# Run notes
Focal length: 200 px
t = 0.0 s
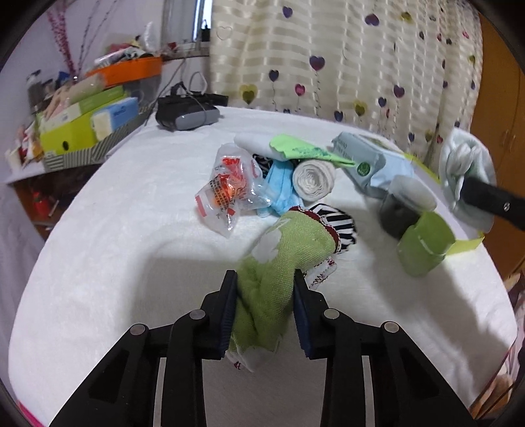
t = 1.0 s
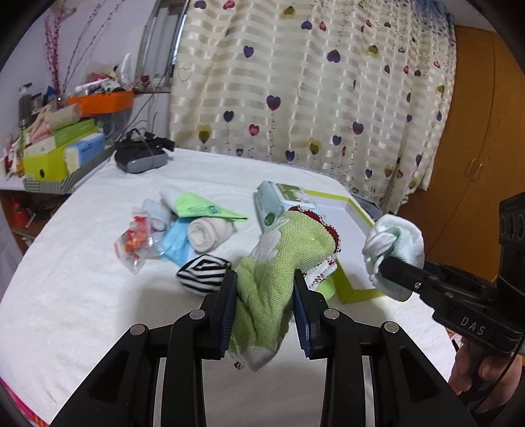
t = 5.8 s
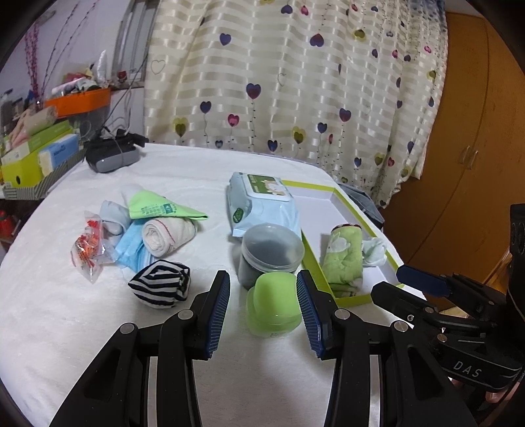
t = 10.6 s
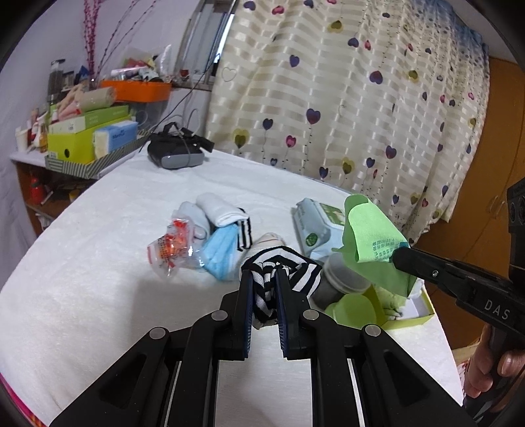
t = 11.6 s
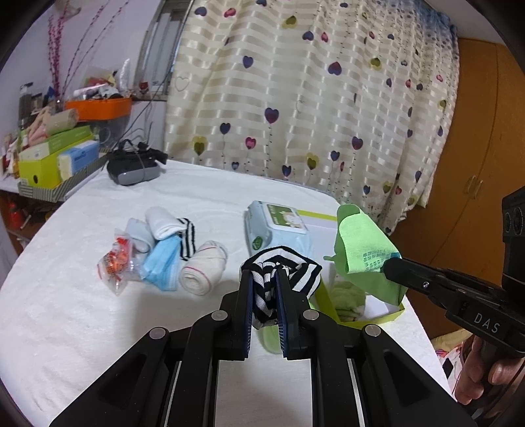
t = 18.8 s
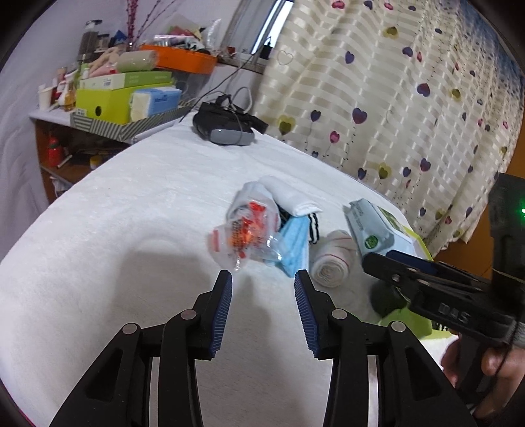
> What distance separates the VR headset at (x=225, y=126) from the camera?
38.6 cm
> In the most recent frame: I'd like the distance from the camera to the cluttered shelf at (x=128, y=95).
31.4 cm
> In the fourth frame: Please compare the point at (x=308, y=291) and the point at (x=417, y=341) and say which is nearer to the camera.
the point at (x=308, y=291)
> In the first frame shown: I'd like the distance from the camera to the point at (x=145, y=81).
50.6 cm
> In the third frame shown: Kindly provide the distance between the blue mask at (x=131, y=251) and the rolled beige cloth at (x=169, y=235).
5.4 cm
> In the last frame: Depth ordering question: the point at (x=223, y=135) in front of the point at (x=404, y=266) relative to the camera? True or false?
false
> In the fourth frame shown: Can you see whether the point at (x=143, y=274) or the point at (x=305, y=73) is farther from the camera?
the point at (x=305, y=73)
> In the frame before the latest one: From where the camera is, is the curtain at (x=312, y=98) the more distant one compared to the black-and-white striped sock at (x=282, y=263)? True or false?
true
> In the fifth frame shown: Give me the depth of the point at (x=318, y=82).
62.9 cm
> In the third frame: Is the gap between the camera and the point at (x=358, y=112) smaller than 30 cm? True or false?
false
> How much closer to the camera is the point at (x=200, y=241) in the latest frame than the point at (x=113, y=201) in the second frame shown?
11.2 cm
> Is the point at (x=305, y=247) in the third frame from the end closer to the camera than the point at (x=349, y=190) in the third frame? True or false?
true
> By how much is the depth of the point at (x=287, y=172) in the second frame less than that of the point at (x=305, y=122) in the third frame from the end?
11.5 cm
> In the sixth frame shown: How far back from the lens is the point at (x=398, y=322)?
6.3 cm
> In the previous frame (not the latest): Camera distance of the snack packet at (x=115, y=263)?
19.6 cm
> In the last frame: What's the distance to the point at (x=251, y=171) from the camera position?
36.8 cm
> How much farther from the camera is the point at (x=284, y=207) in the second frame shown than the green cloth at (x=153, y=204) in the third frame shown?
8.9 cm
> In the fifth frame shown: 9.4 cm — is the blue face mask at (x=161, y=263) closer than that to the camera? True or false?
false
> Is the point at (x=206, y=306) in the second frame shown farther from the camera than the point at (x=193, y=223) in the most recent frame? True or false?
false
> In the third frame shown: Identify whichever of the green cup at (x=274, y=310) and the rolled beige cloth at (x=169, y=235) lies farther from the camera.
the rolled beige cloth
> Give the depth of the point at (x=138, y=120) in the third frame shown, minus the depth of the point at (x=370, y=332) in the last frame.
55.5 cm
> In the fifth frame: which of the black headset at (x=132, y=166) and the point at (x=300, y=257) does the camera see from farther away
the black headset at (x=132, y=166)
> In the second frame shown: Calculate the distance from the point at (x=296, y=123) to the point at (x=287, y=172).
27.1 cm
